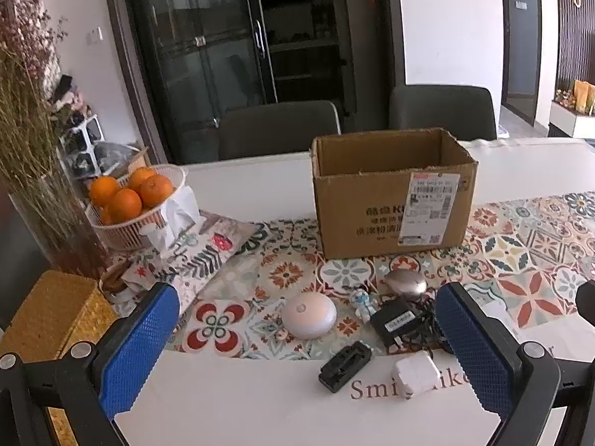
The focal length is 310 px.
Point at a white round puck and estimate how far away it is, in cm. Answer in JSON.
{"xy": [309, 315], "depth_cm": 37.5}
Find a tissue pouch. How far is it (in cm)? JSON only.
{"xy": [196, 248], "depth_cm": 47.2}
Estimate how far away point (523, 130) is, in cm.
255.3
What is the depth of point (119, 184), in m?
0.661
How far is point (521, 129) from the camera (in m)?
2.584
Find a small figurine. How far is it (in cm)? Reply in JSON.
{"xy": [363, 302], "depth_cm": 39.3}
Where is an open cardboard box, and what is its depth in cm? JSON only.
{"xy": [394, 192], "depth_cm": 41.5}
